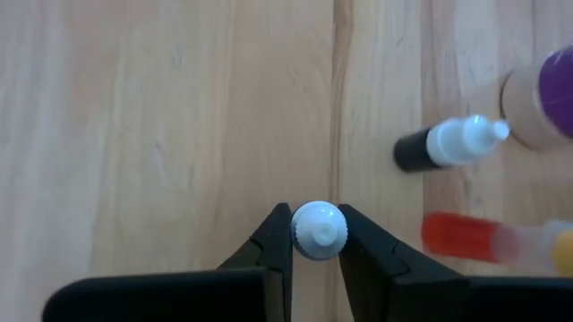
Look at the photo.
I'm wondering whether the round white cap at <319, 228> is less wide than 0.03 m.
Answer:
Yep
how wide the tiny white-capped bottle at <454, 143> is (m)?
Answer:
0.02 m
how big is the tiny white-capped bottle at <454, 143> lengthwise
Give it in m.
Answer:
0.05 m
